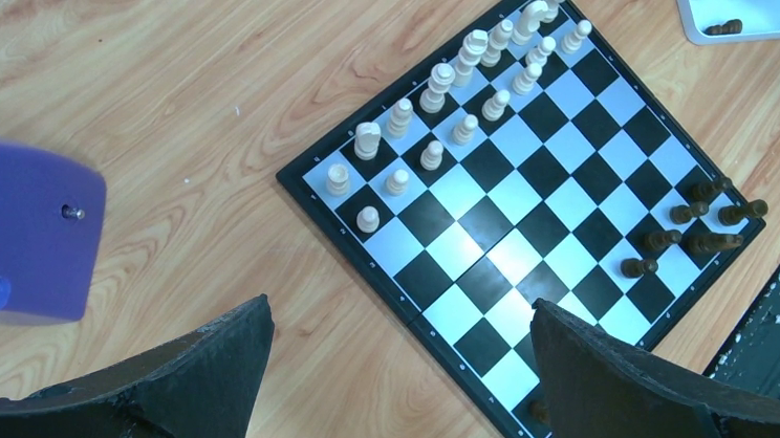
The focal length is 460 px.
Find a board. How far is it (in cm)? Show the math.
Position in the image: (513, 227)
Endpoints: (407, 72), (651, 348)
Size in the image = sqrt((651 - 407)^2 + (348 - 72)^2) = 368 px
Actual size ≈ 28.1 cm
Distance from the camera = focal length * actual size / size in the image = 460 * 28.1 / 368 = 35.1 cm
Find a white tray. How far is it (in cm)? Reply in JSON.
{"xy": [768, 21], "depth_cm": 42.0}
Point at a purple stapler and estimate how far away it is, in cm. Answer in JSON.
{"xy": [28, 194], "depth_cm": 25.0}
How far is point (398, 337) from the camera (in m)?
0.335
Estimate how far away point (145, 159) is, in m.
0.325
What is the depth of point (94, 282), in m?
0.309
